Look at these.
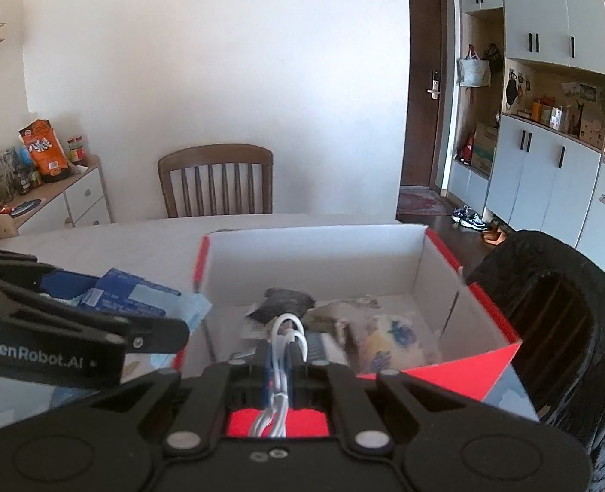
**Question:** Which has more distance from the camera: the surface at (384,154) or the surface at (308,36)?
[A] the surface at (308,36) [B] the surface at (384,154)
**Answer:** [B] the surface at (384,154)

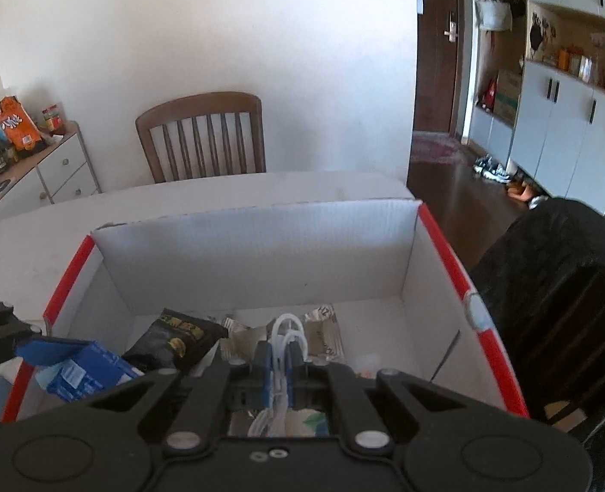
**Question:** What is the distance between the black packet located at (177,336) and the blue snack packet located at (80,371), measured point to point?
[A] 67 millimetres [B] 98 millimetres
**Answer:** [A] 67 millimetres

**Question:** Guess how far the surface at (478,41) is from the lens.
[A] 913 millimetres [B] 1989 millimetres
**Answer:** [B] 1989 millimetres

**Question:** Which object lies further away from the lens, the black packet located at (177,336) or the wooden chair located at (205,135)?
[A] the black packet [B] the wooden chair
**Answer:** [B] the wooden chair

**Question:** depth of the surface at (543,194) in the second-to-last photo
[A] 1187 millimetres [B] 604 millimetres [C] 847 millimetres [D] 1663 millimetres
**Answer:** [D] 1663 millimetres

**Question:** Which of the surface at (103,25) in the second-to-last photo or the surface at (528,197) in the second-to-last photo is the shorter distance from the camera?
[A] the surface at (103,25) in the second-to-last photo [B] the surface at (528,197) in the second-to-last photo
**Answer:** [A] the surface at (103,25) in the second-to-last photo

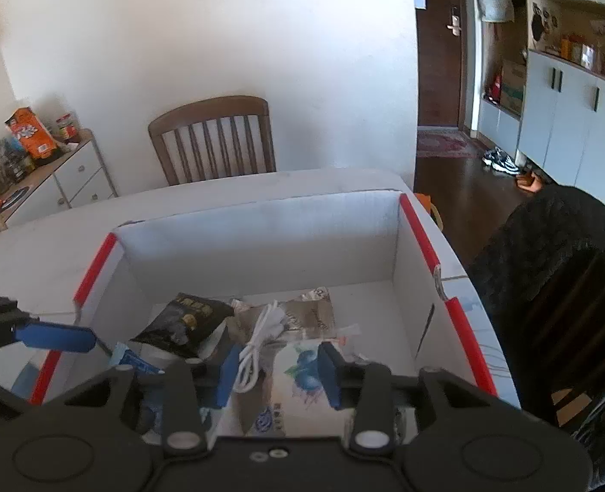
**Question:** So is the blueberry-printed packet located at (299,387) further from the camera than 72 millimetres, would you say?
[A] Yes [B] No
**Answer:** [A] Yes

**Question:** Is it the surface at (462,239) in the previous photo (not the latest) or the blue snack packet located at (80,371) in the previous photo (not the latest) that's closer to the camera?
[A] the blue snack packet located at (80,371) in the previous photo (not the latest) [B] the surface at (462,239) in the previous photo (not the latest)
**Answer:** [A] the blue snack packet located at (80,371) in the previous photo (not the latest)

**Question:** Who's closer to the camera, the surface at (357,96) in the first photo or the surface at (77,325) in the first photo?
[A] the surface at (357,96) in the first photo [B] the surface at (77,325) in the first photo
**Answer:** [B] the surface at (77,325) in the first photo

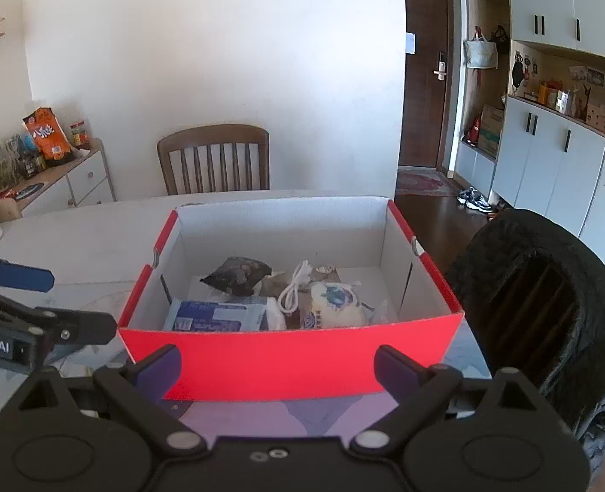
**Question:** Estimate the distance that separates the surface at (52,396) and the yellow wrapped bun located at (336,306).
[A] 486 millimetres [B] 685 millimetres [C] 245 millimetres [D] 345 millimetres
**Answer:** [C] 245 millimetres

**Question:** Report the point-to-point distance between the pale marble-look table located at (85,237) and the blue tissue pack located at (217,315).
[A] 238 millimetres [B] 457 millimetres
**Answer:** [B] 457 millimetres

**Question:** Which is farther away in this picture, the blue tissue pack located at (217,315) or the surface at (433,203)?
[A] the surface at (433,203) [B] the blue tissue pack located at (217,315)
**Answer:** [A] the surface at (433,203)

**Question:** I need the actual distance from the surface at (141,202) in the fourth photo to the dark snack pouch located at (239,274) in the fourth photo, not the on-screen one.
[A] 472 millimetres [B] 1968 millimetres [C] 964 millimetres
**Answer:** [A] 472 millimetres

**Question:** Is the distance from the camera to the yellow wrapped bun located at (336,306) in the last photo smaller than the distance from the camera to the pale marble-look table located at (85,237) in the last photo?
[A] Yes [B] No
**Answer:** [A] Yes

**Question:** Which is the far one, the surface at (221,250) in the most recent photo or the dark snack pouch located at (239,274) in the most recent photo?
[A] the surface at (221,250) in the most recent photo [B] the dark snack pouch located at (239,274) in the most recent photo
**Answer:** [A] the surface at (221,250) in the most recent photo

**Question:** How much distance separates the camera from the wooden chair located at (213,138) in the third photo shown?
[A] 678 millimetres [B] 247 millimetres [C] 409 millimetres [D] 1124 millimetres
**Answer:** [D] 1124 millimetres

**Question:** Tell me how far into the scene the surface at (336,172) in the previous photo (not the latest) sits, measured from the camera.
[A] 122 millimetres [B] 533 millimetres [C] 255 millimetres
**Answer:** [B] 533 millimetres

